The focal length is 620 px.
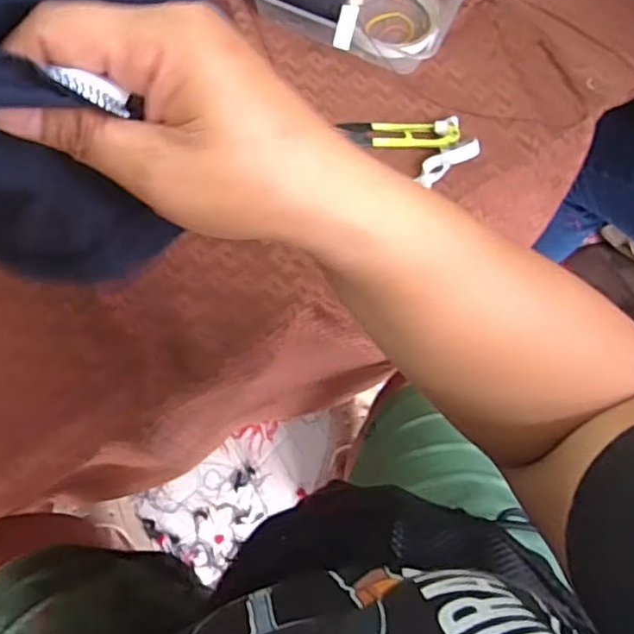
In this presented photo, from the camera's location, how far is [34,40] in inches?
6.55

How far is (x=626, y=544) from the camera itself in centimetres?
24.4

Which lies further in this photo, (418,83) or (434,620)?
(418,83)

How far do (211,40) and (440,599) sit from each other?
0.218 metres

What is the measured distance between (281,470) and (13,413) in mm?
721

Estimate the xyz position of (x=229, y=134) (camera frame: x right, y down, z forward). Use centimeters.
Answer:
(-2.7, -5.4, 17.8)

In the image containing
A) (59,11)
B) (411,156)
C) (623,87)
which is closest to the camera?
(59,11)

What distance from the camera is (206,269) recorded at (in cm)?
43.5

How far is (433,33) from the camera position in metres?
0.531

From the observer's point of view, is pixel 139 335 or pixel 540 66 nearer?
pixel 139 335

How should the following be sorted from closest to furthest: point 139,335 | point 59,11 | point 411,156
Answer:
point 59,11
point 139,335
point 411,156

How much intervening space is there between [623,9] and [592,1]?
30 millimetres

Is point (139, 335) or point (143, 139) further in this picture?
point (139, 335)

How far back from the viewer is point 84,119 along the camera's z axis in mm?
181

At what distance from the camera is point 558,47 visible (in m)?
0.563

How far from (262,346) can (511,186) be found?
0.246 m

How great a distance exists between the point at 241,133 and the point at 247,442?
932mm

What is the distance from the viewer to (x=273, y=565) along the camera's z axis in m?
0.389

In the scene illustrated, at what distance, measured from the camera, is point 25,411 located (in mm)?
378

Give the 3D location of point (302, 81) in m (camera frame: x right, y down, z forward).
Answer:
(-0.014, -0.204, 0.519)

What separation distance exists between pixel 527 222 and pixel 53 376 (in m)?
0.422

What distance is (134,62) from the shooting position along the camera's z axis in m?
0.171

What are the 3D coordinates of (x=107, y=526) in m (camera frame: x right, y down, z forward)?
(-0.313, 0.305, 0.921)
